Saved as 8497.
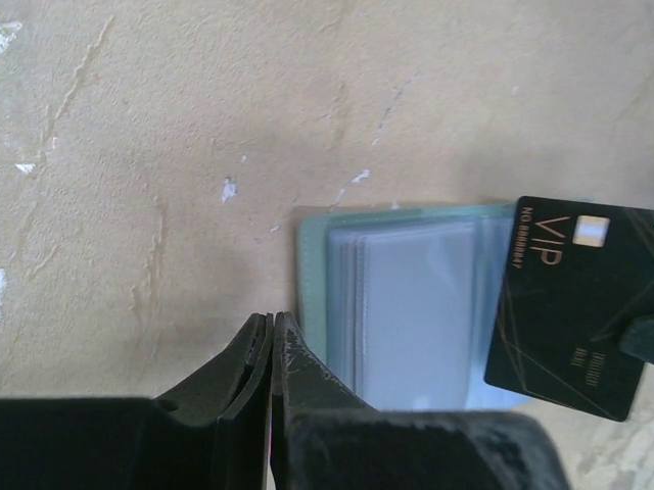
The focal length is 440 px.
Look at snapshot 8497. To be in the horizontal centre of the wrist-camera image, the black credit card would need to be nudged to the left.
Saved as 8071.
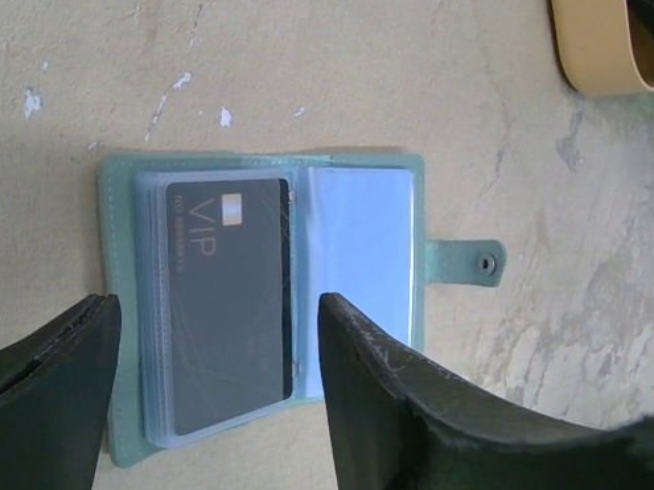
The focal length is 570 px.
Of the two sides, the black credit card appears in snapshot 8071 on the left.
